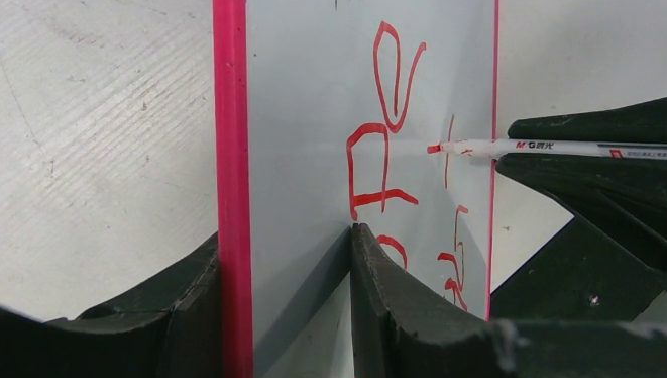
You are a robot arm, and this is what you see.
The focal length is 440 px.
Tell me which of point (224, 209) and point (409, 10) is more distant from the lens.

point (409, 10)

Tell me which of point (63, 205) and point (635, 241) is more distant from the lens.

point (63, 205)

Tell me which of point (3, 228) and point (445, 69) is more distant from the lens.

point (3, 228)

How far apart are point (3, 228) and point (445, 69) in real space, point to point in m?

0.282

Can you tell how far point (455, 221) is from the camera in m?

0.258

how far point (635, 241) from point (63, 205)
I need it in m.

0.312

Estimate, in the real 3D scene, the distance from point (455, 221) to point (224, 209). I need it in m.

0.185

